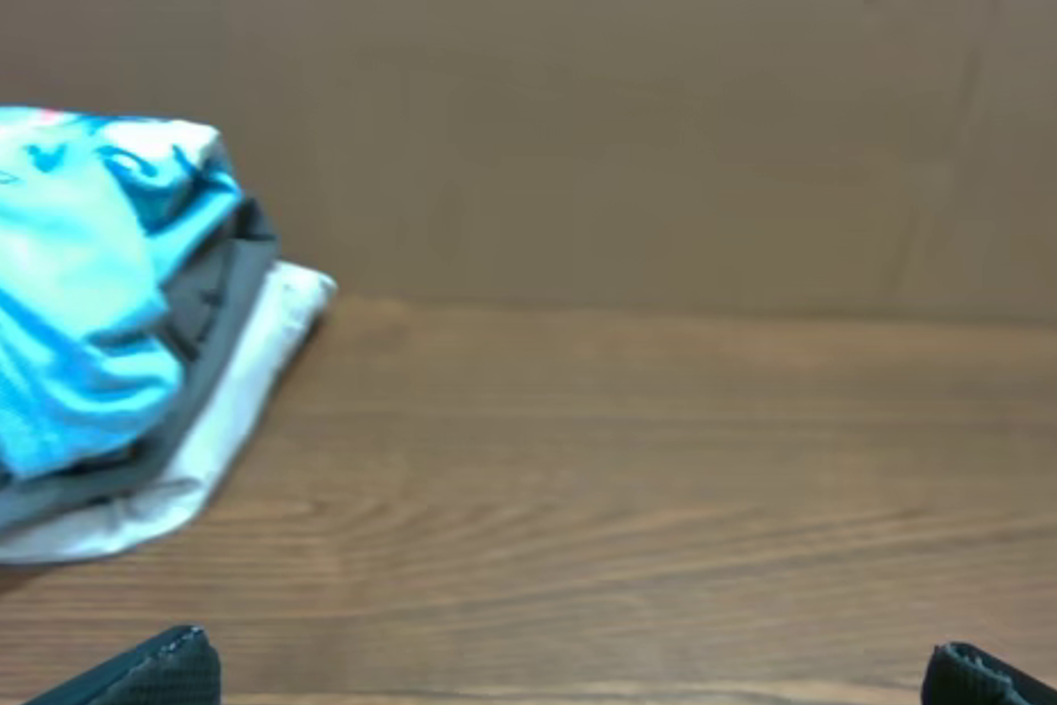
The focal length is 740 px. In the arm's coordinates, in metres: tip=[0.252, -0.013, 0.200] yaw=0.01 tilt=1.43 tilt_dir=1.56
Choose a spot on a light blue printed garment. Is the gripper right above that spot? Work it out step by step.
Light blue printed garment: at (30, 212)
Spot straight below the gripper: below the picture
Gap right in the picture ≈ -0.234 m
Gap up in the picture ≈ 0.253 m
Picture right, in the arm's axes = (cos(yaw), sin(yaw)) = (cos(0.01), sin(0.01)) = (1.000, 0.010)
Picture up, in the arm's axes = (-sin(yaw), cos(yaw)) = (-0.010, 1.000)
Move = gap right * picture right + gap up * picture up = -0.234 * (1.000, 0.010) + 0.253 * (-0.010, 1.000) = (-0.237, 0.251) m
Goal = tip + move = (0.252, -0.013) + (-0.237, 0.251) = (0.015, 0.238) m
Length of the move = sqrt((-0.237)^2 + 0.251^2) = 0.345 m
Lined up (within 0.02 m)? 0.345 >= 0.02, so no
